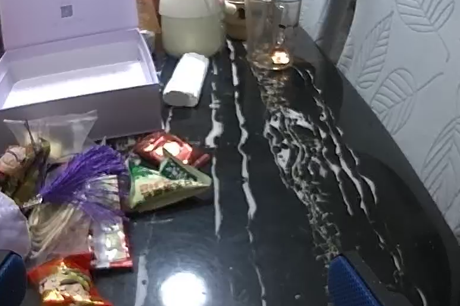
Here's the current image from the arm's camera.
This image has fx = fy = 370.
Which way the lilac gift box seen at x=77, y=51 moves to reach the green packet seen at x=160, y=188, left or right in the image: right.
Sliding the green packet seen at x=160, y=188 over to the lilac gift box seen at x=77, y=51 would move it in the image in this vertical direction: up.
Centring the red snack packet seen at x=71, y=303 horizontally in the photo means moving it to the right.
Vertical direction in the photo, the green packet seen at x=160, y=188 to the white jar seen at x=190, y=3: up.
